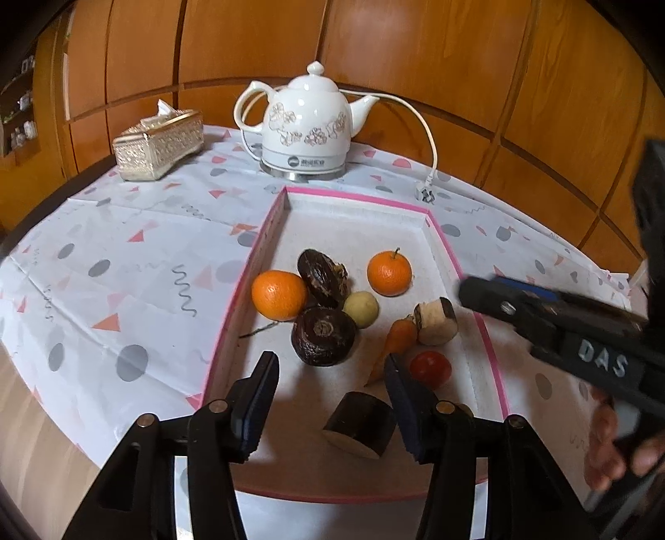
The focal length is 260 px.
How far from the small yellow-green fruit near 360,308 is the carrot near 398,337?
3.5 centimeters
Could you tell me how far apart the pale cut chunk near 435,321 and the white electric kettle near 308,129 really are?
31.1 centimeters
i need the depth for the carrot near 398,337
17.5 centimeters
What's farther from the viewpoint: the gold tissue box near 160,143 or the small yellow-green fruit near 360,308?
the gold tissue box
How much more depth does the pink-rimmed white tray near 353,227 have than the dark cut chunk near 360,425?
18.2 centimeters
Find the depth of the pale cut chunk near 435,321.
17.5 centimeters
